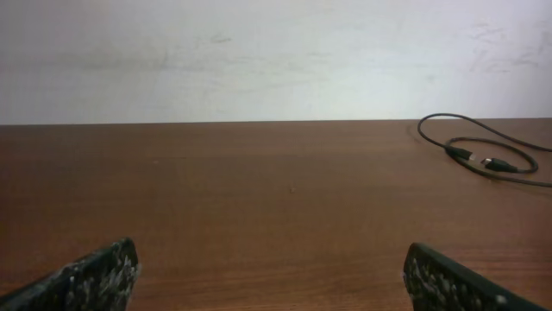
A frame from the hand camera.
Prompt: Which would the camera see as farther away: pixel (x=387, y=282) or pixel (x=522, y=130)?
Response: Pixel (x=522, y=130).

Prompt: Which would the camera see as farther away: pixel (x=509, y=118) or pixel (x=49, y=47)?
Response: Pixel (x=509, y=118).

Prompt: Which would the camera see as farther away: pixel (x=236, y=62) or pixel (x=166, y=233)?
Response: Pixel (x=236, y=62).

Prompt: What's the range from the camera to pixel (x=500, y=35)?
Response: 0.575 m.

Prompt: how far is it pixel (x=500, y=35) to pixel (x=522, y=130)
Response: 0.212 m.

